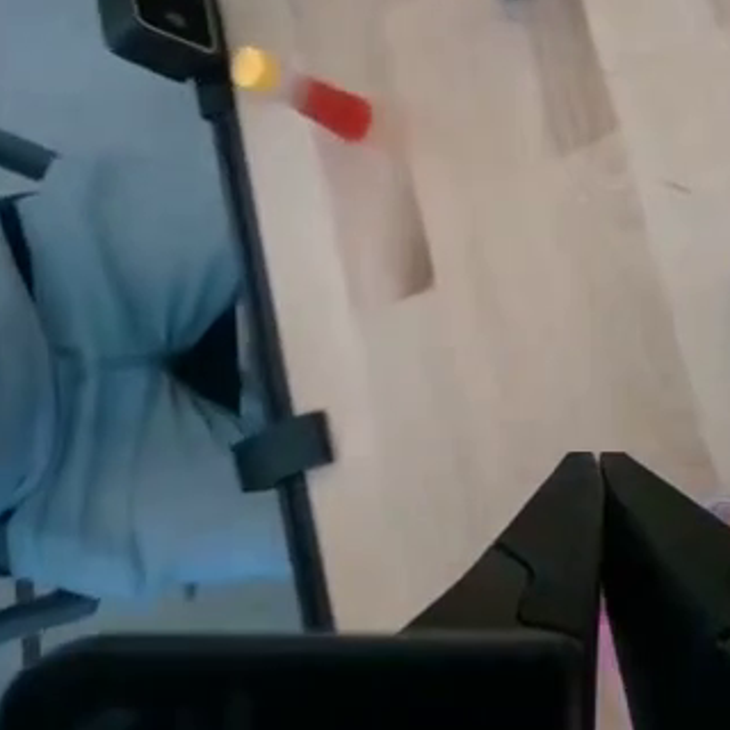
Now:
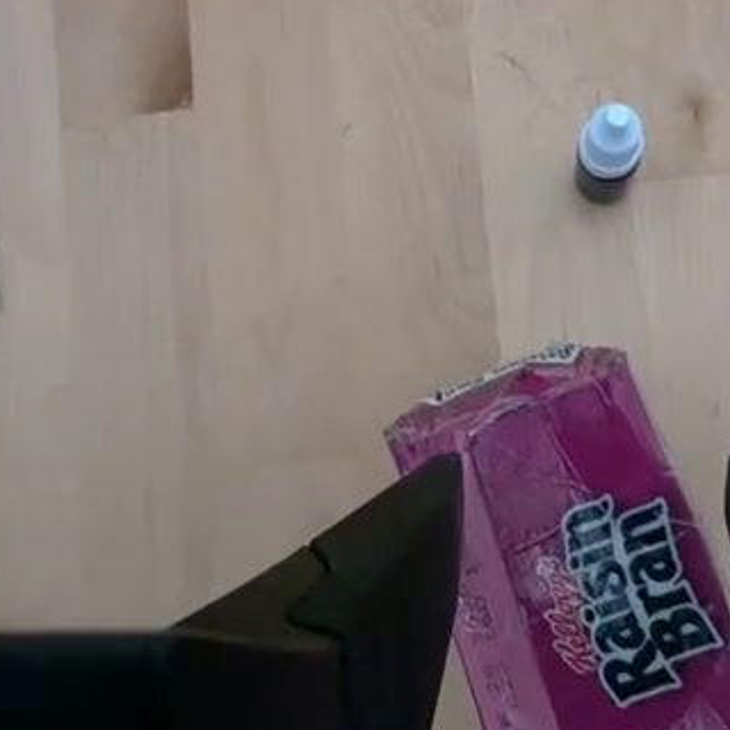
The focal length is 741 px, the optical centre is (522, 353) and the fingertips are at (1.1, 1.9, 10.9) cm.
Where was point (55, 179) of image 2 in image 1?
[357, 358]
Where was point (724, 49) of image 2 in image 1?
out of view
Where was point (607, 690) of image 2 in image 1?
out of view
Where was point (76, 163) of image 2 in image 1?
[368, 344]
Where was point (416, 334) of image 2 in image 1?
[632, 441]
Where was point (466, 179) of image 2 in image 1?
[655, 301]
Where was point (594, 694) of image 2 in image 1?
out of view
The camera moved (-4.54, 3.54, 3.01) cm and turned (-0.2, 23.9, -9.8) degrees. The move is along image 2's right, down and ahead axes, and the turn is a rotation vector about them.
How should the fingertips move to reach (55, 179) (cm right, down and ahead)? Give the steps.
Match in image 1: (357, 358)
Lens distortion: small
Without the rotation = (357, 358) rotated by (0.2, -23.9, 9.8) degrees = (-21, 291)
Disparity in y = 291 - 179 = 112 px
Pixels from centre = 291 - 353 = -62 px
Depth = (focal length × move down - pixels from centre × move ahead) / disparity = (741 × 3.54 - (-62) × 3.01) / 112 = (2623.14 - (-186.62)) / 112 = 2809.76 / 112 = 25.1 cm
Right of the camera ≈ -16.0 cm
Down from the camera ≈ -6.0 cm
Offset = (right, down, depth) - fingertips = (-16.0, -6.0, 25.1) - (1.1, 1.9, 10.9) = (-17.1, -7.9, 14.2) cm
Between the fingers? no
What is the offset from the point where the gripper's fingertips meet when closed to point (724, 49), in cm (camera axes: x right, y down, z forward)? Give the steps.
Match in image 1: out of view, so can't triangulate
Estimated depth ≈ 24.7 cm
Right of the camera = (x - centre x) × depth / focal length = (724 - 522) × 24.7 / 741 = 6.7 cm
Down from the camera = (y - centre y) × depth / focal length = (49 - 353) × 24.7 / 741 = -10.1 cm
Offset = (right, down, depth) - fingertips = (6.7, -10.1, 24.7) - (1.1, 1.9, 10.9) = (5.6, -12.0, 13.8) cm
Between the fingers? no
